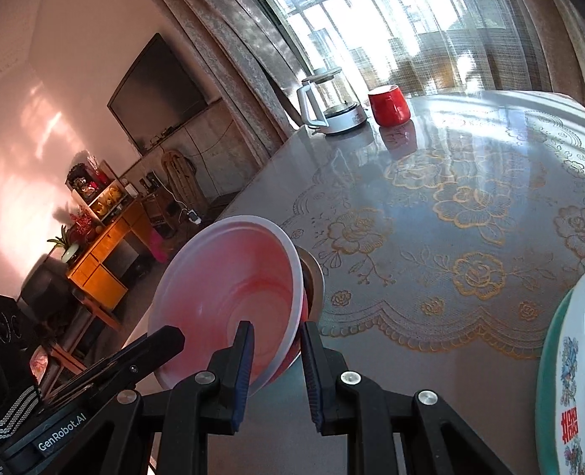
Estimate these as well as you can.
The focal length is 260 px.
Between the red bowl at (236, 285) and the red mug at (390, 106), the nearer to the camera turns out to be the red bowl.
The steel basin at (312, 277) appears at a camera distance of nine inches.
Along the camera's viewing axis, pixel (258, 270) is seven inches out.
distance from the steel basin at (312, 277) to the red mug at (390, 106) is roughly nineteen inches
The picture puts pixel (62, 281) at a depth of seventy-three inches.
Given pixel (446, 267) and pixel (393, 243), the farther one from the lens is pixel (393, 243).
